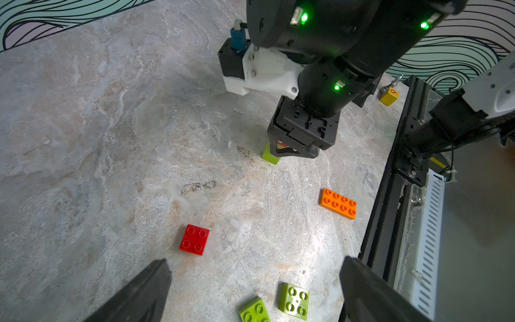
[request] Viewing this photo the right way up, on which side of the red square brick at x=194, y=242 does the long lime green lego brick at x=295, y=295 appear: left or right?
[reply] Right.
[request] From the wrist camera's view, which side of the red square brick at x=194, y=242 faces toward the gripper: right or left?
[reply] Right.
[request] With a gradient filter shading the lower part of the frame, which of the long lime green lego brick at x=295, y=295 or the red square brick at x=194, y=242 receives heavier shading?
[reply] The long lime green lego brick.
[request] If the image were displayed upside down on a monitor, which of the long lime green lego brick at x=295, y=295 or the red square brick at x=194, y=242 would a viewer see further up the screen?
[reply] The long lime green lego brick.
